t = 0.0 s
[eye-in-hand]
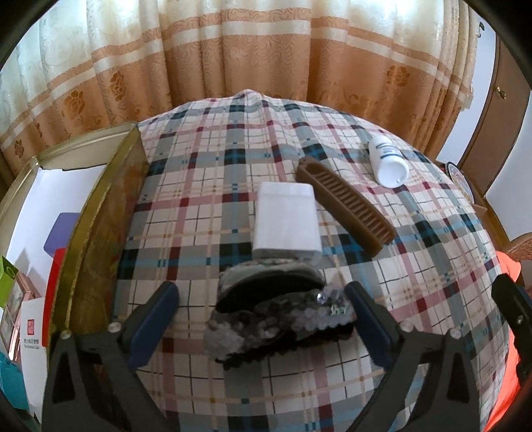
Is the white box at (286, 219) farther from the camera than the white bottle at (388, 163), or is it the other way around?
The white bottle sits farther back.
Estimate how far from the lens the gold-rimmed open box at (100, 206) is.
Roughly 9.7 cm from the viewpoint.
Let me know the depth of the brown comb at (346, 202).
It's roughly 13.6 cm from the lens.
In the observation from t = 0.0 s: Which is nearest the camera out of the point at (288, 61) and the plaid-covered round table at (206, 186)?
The plaid-covered round table at (206, 186) is nearer.
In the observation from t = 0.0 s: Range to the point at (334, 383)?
Close to 8.0 cm.
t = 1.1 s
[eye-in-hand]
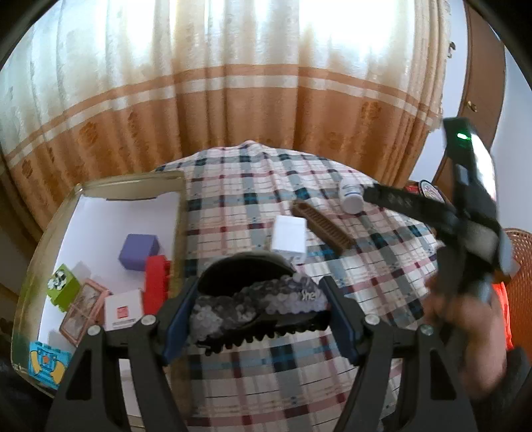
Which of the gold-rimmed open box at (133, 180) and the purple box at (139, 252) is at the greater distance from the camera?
I think the gold-rimmed open box.
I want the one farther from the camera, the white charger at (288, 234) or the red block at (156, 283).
The white charger, by depth.
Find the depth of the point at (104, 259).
The point at (104, 259) sits about 19.0 cm away.
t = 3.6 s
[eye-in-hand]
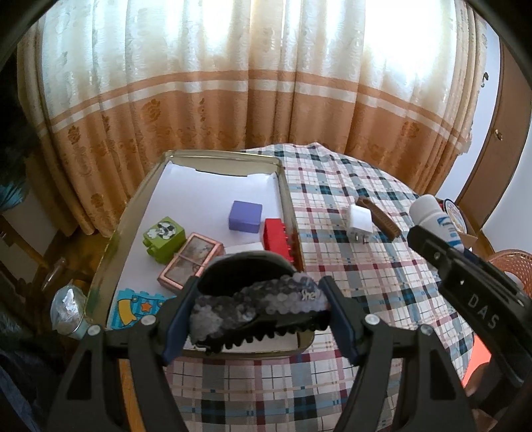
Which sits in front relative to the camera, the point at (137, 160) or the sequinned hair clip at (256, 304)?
The sequinned hair clip at (256, 304) is nearer.
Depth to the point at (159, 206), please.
Estimated at 26.3 cm.
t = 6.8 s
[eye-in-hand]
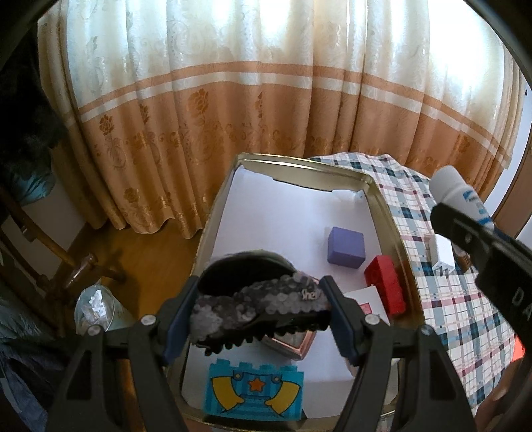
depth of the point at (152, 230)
That's 94.6 cm.
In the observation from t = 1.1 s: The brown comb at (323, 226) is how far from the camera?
The depth is 24.6 cm.
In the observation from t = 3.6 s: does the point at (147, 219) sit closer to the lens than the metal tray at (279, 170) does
yes
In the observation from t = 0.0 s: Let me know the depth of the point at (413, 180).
Roughly 16.7 cm.
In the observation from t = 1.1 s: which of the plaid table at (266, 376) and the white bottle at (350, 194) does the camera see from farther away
I'd go with the white bottle.
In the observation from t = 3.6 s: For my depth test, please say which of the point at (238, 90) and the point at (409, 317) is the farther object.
Farther: the point at (238, 90)
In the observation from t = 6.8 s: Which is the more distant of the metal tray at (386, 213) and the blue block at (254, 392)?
The metal tray sits farther back.
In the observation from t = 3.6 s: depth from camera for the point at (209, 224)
Roughly 25.9 cm.
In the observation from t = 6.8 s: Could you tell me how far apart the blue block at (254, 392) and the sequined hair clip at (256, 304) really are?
Roughly 7.0 cm.
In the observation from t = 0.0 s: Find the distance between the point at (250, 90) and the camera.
Around 27.0 cm.
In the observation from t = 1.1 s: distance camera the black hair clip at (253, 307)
Somewhere near 8.6 cm.
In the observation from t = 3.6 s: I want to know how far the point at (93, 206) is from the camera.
Looks like 74.4 cm.
